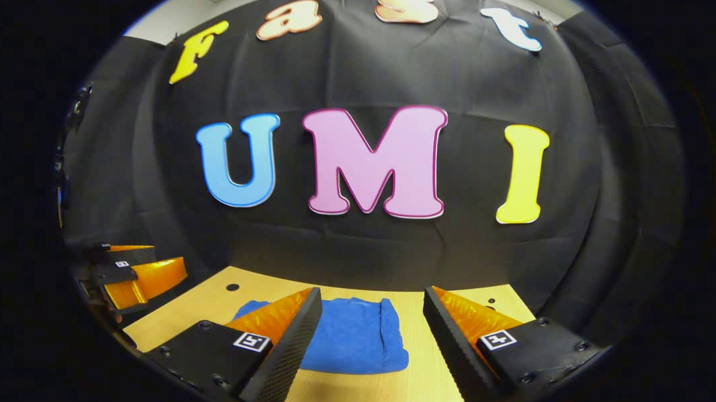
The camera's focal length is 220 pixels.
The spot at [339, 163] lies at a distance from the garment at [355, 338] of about 49.0 cm.
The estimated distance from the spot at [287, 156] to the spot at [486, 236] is 59.8 cm.
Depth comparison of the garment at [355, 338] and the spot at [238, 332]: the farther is the garment at [355, 338].
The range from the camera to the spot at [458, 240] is 52.5 cm.
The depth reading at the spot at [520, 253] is 51.0 cm.
